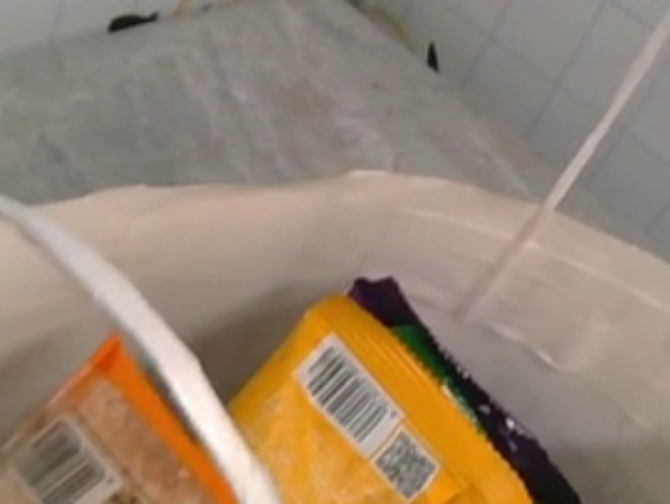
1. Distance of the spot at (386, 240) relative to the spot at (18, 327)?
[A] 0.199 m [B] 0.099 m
B
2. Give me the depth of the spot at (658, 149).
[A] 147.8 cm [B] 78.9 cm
B
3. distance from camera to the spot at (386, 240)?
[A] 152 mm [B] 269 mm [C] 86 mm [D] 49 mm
B
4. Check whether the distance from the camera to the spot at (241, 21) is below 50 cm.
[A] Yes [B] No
B
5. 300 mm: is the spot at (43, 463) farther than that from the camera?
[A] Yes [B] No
B
